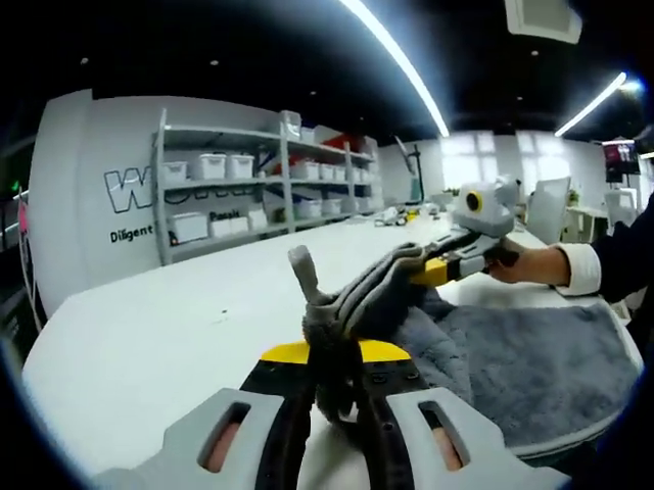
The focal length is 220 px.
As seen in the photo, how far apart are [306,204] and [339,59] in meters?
2.201

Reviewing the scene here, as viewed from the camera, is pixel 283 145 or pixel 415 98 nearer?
pixel 283 145

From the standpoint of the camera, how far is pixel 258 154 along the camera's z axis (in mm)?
2877

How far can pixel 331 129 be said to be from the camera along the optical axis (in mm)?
4545

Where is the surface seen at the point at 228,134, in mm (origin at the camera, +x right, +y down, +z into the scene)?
(-1113, -1201, 1952)

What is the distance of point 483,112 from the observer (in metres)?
3.432

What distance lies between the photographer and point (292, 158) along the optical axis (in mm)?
3505

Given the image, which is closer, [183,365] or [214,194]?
[183,365]

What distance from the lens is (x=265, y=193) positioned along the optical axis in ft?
10.053

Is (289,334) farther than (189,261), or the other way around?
(189,261)

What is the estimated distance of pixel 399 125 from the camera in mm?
4714

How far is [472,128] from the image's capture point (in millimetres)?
4510

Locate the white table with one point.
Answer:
(153, 337)

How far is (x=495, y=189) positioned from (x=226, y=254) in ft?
2.817

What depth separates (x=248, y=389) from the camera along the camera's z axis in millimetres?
65

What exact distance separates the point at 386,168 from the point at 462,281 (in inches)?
250.62

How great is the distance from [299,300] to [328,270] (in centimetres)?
15.8

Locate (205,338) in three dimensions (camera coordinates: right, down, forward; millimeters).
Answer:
(-159, 120, 226)
